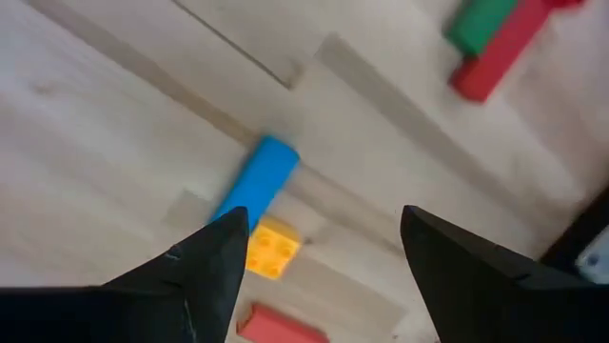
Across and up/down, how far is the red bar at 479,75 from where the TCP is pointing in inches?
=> You'd go 4.0 inches right and 1.7 inches up.
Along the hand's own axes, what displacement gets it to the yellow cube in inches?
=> Roughly 1.2 inches left, 2.4 inches down and 2.9 inches forward.
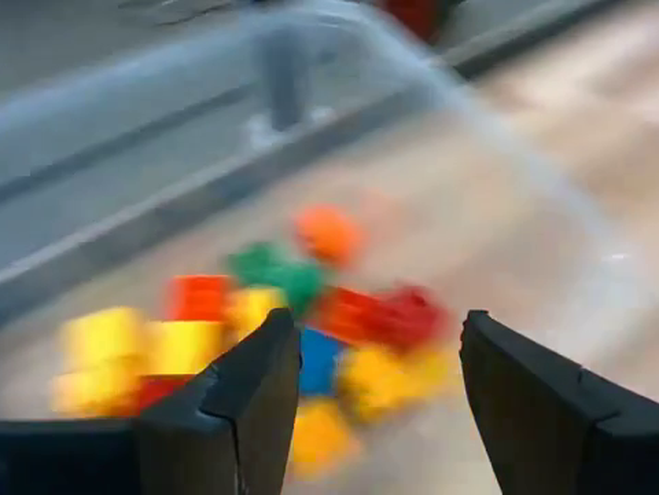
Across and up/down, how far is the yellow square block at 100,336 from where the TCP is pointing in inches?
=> You'd go 5.7 inches left and 2.9 inches down.
